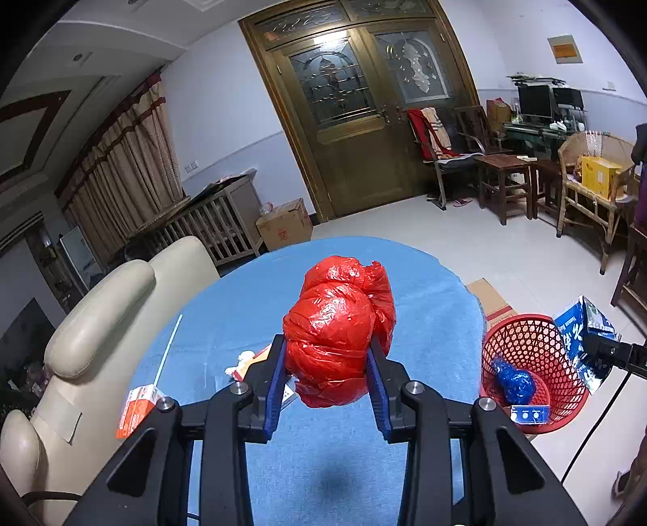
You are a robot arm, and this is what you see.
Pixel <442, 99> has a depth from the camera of 201 cm.
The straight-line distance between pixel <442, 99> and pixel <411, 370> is 297 cm.
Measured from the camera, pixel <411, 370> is 35 cm away.
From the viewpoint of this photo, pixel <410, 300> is 47 cm away.
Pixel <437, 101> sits 203 cm from the camera.
